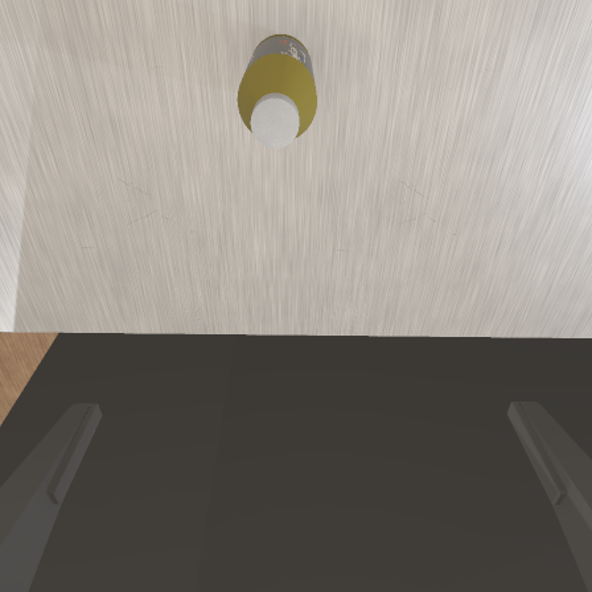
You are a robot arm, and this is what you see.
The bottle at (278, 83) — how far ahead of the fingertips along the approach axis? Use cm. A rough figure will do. Something like 24 cm.
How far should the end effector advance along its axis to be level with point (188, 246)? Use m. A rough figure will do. 0.40 m.
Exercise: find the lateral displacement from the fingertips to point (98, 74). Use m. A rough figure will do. It comes to 0.19 m left.
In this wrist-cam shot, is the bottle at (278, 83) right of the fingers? no
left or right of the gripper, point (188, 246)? Looks like left.
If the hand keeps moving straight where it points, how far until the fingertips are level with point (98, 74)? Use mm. It's 385 mm.
